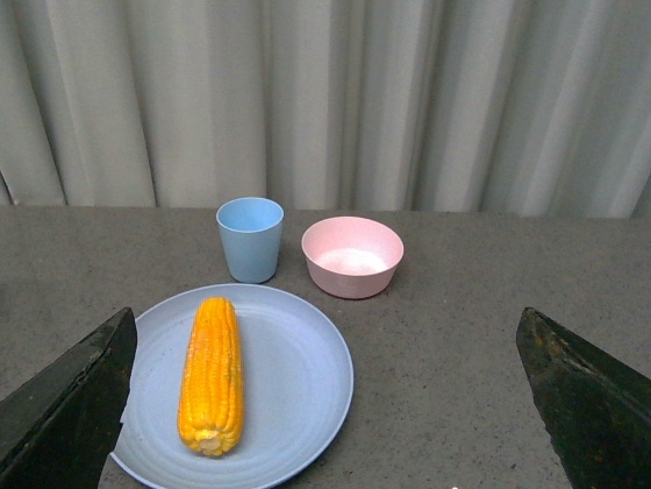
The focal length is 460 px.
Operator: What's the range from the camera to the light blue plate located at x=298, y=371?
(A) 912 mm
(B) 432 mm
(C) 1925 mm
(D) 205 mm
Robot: B
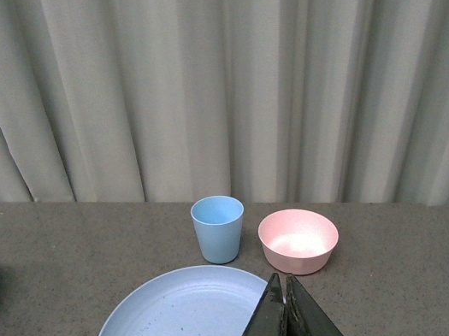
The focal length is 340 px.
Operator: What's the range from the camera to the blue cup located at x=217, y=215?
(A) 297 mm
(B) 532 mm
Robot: B
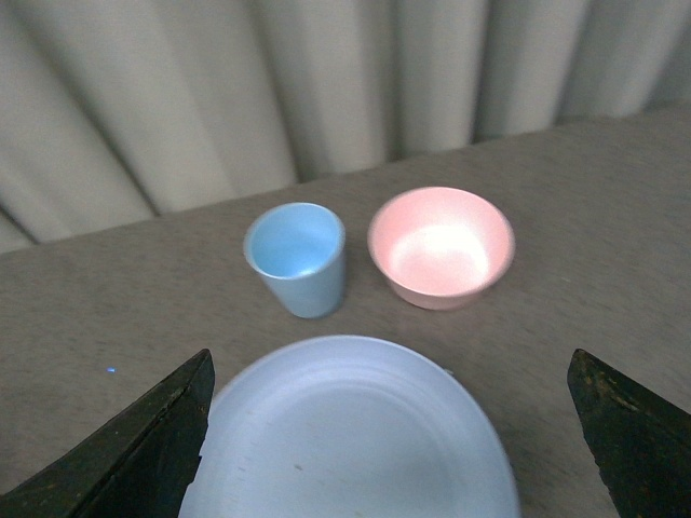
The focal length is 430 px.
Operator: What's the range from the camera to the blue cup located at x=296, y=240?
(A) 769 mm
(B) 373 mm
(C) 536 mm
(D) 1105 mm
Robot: B
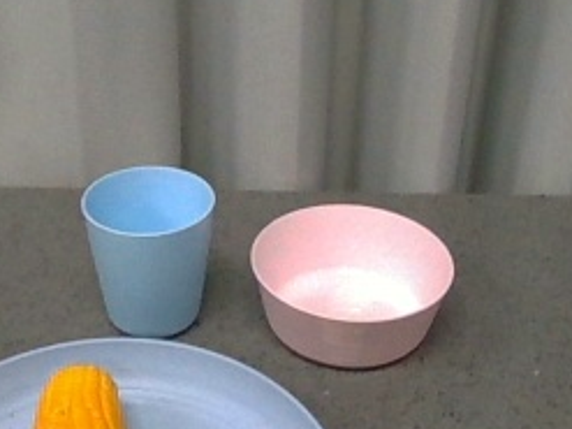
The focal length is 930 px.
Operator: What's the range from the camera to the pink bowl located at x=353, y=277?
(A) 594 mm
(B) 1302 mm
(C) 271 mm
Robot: A
